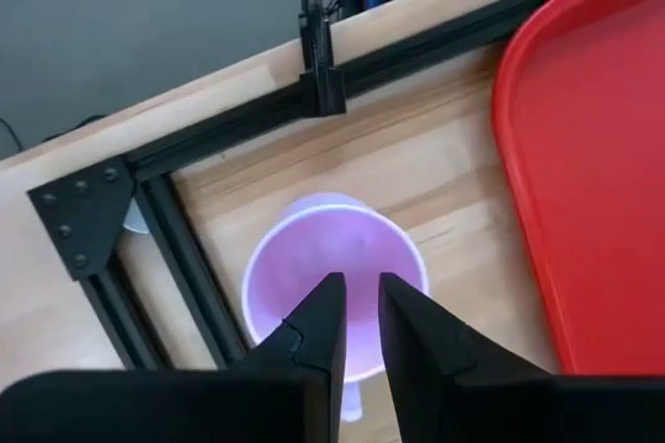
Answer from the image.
Operator: Move the jaws to point at the red plastic tray at (x=607, y=112): how far each way?
Robot: 17.8 cm to the right and 3.6 cm up
Operator: What's the fingertip-to-target distance if the target is the pink cup at (x=331, y=235)?
Robot: 15.6 cm
Operator: Advance the TCP 30 cm along its approach direction: would it remain short of the red plastic tray at (x=607, y=112)?
Robot: No
